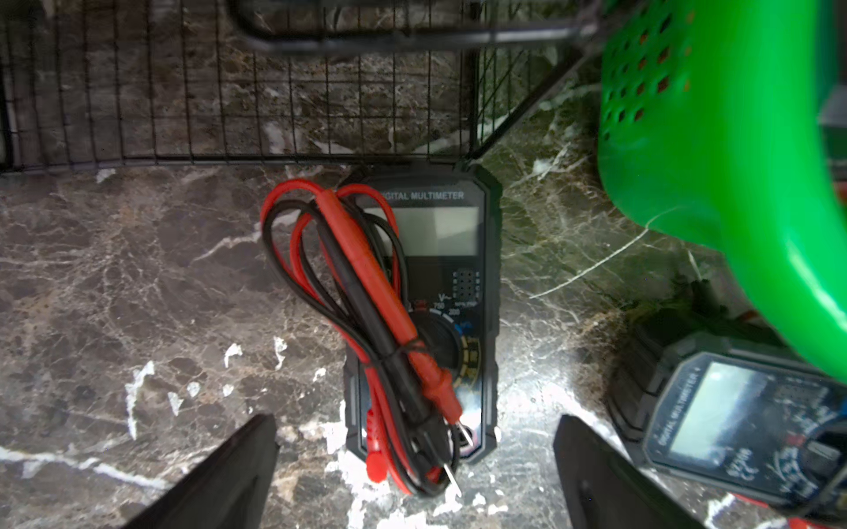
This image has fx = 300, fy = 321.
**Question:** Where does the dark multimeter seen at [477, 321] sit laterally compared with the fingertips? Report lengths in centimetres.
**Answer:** Right: 2.5 cm

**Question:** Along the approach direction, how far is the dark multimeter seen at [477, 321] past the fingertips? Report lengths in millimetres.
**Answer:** ~35 mm

